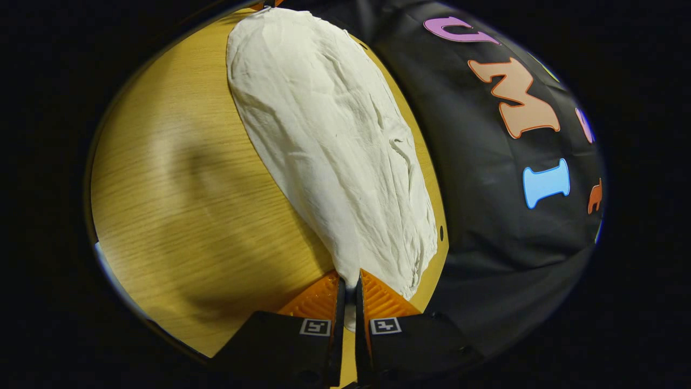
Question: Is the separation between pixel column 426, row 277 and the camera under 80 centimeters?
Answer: yes

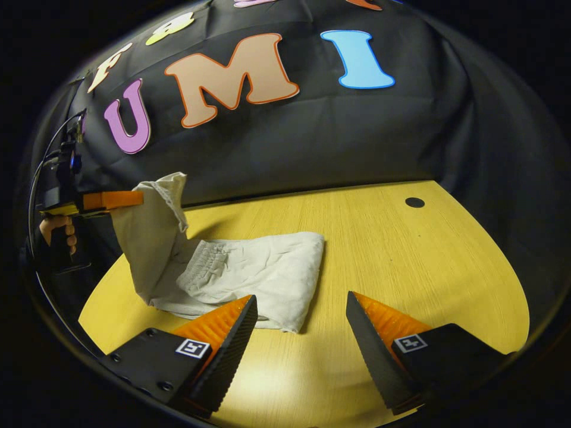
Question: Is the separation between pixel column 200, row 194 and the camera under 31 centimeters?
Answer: no

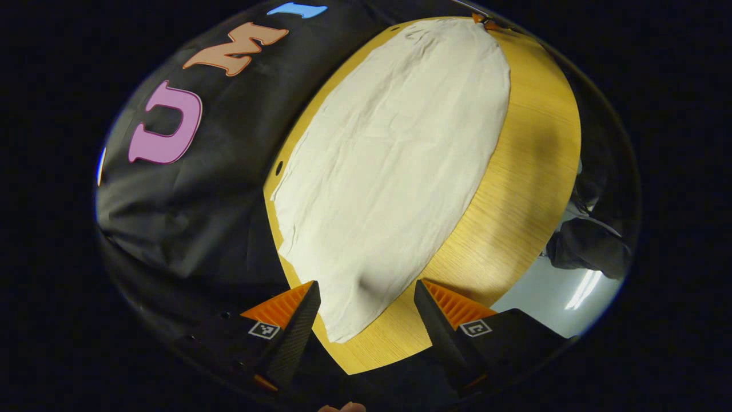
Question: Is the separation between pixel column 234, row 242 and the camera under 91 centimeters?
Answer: yes

